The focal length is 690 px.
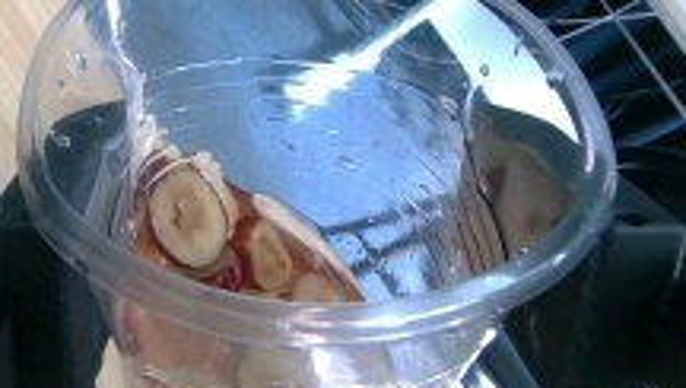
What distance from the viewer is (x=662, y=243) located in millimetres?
79

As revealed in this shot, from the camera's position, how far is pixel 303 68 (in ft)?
0.428

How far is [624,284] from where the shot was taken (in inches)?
3.18

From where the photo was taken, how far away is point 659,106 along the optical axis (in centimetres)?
187.8

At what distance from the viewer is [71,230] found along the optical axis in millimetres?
65

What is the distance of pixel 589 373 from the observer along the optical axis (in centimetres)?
8.5

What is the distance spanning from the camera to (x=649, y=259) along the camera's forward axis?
0.261 feet

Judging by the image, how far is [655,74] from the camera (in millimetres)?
1836
